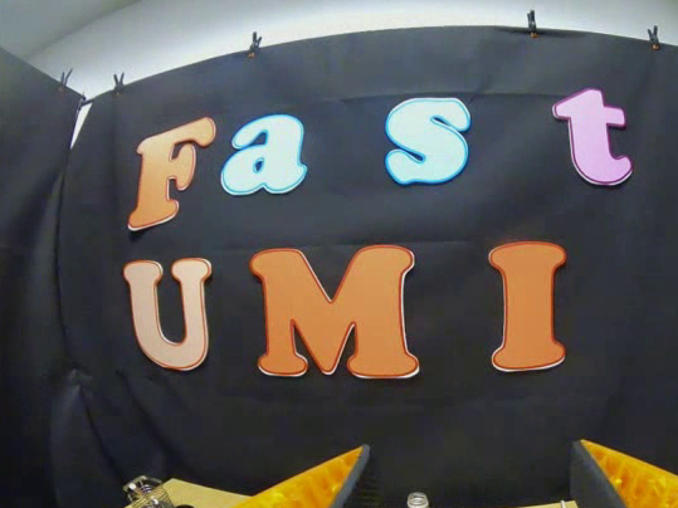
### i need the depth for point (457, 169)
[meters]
0.803 m

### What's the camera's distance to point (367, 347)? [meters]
0.791 m

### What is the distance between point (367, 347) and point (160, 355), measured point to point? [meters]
0.503 m

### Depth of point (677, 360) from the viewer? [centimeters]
61.2 cm

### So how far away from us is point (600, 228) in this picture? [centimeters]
71.7 cm

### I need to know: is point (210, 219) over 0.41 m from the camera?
Yep

